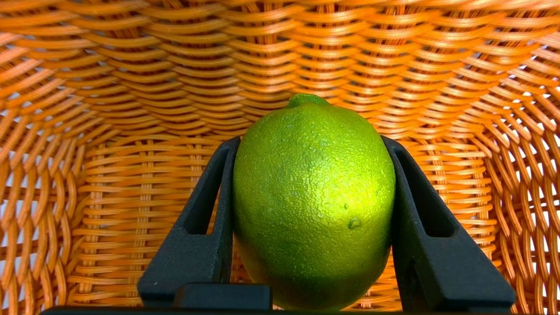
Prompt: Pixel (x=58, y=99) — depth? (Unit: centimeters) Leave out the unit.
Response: 11.7

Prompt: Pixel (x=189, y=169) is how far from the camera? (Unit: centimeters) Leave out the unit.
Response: 15.0

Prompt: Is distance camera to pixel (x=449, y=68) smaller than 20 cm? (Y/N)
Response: Y

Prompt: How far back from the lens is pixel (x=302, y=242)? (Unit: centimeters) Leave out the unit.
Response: 8.7

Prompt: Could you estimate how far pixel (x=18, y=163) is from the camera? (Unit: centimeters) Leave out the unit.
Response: 11.7

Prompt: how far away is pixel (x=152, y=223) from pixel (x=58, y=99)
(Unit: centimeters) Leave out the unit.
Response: 6.8

